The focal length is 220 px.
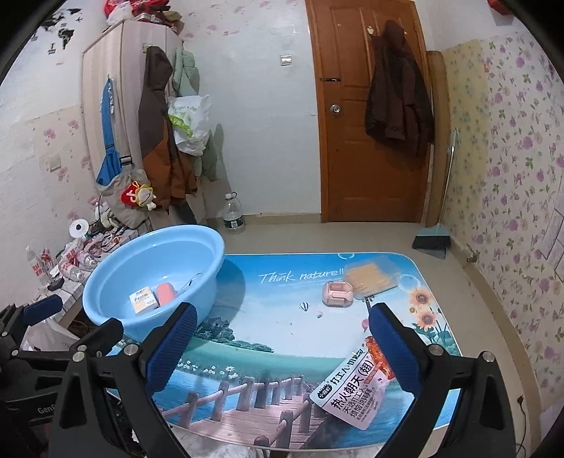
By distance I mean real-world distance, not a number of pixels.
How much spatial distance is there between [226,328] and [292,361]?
4.35 inches

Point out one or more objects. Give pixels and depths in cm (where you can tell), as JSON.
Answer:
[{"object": "broom", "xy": [431, 241], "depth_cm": 123.2}, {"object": "snack packet", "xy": [352, 387], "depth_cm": 19.1}, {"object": "table", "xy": [264, 352], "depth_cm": 25.3}, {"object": "pink case", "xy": [336, 294], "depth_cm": 30.4}, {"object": "water bottle", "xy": [233, 215]}]

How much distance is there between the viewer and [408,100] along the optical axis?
0.985 metres

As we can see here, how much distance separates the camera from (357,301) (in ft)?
1.040

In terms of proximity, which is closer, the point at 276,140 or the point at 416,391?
the point at 416,391

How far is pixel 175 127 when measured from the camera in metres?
0.921

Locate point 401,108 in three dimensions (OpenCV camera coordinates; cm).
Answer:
(75.8, -84.6, 102.3)

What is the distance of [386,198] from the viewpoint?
157.1 cm

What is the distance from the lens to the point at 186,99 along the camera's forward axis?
3.214 ft

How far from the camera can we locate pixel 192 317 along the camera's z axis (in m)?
0.102

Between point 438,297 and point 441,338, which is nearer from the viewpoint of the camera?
point 441,338

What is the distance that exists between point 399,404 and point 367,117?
1.570 meters

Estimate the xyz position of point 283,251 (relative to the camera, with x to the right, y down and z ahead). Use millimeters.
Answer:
(5, 63, 1456)

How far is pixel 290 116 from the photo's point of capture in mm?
1355

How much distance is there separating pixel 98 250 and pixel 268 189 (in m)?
1.288

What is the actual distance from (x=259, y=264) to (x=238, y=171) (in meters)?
1.361

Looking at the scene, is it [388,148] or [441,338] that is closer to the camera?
[441,338]

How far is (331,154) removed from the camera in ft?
4.784
